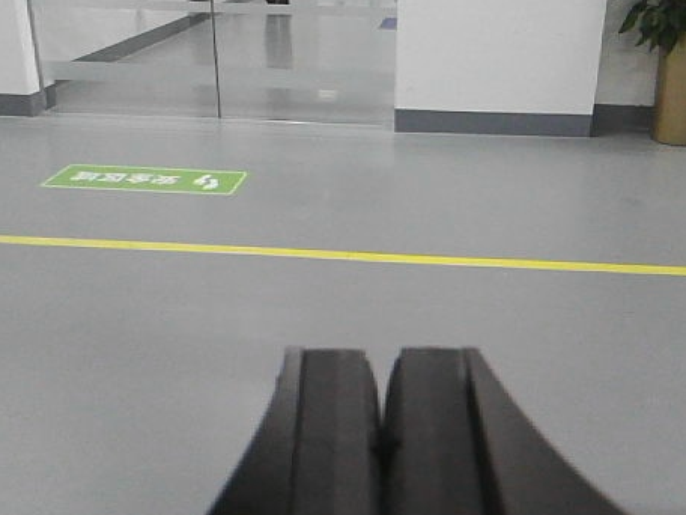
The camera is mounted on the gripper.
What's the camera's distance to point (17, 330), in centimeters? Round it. 192 cm
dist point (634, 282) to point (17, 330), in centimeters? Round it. 164 cm
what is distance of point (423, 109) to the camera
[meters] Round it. 3.43 m
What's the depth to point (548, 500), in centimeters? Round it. 9 cm
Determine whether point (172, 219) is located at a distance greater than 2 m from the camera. Yes
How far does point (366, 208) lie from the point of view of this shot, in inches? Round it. 103 in
